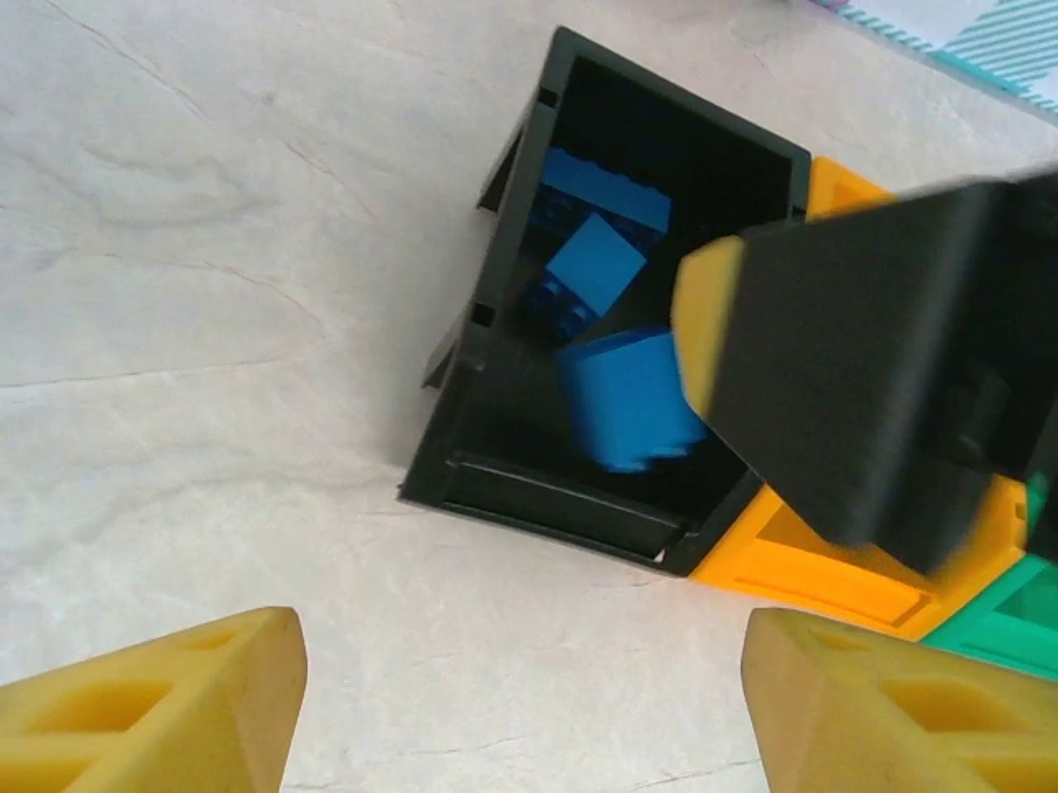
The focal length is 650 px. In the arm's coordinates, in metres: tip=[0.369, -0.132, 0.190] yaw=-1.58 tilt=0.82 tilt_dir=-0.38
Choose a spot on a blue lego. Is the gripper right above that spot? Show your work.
Blue lego: pixel (597, 263)
Spot straight below the gripper: (360, 613)
Error right in the picture ~ 0.084 m
Error up in the picture ~ 0.141 m
Picture right, in the arm's axes = (cos(yaw), sin(yaw)) = (cos(-1.58), sin(-1.58)) = (-0.009, -1.000)
Picture up, in the arm's axes = (-sin(yaw), cos(yaw)) = (1.000, -0.009)
Move = error right * picture right + error up * picture up = 0.084 * (-0.009, -1.000) + 0.141 * (1.000, -0.009) = (0.140, -0.085) m
Goal = tip + move = (0.369, -0.132) + (0.140, -0.085) = (0.509, -0.217) m
Length of the move = sqrt(0.140**2 + (-0.085)**2) = 0.164 m
Lined up (within 0.02 m)? 0.164 >= 0.02, so no
